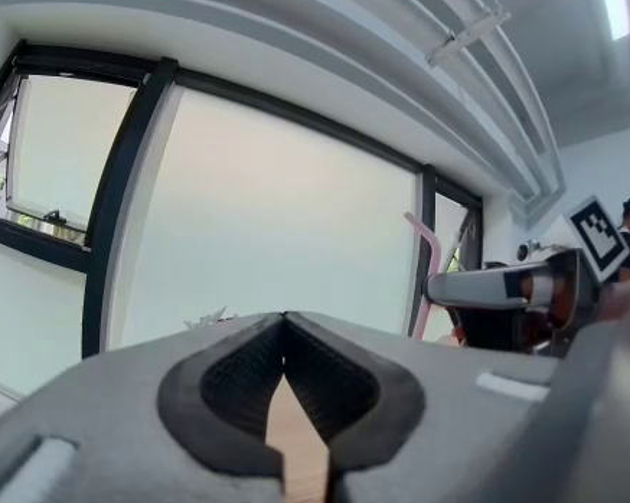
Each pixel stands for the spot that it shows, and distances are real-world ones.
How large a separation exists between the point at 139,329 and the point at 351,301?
1001 millimetres

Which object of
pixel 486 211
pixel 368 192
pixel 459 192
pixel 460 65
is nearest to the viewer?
pixel 460 65

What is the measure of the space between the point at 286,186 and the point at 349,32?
0.760m

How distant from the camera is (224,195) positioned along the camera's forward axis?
0.839 m

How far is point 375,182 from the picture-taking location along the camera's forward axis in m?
1.232

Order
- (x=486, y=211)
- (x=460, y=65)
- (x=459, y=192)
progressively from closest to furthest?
(x=460, y=65) → (x=459, y=192) → (x=486, y=211)

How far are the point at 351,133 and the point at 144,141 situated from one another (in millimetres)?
998

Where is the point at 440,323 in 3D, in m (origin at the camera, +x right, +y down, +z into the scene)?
(0.966, 0.577, 1.609)

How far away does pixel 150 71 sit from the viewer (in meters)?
0.554

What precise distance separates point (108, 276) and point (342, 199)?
1.089 m

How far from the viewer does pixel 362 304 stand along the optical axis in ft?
4.010

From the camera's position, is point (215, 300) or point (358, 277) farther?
point (358, 277)

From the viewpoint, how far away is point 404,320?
1404 millimetres

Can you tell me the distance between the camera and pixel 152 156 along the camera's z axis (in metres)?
0.682

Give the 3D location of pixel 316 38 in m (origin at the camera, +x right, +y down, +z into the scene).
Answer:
(0.034, -0.872, 0.645)

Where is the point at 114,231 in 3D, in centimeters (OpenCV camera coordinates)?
(-68.0, -4.1, 56.7)

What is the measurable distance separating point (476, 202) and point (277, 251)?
6.165 feet

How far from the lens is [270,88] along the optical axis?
0.796 metres

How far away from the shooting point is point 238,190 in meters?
0.866

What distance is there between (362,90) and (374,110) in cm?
15.2

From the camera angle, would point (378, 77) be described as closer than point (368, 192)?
Yes

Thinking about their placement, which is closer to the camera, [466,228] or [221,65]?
[221,65]

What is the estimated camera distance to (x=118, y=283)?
66.5 cm
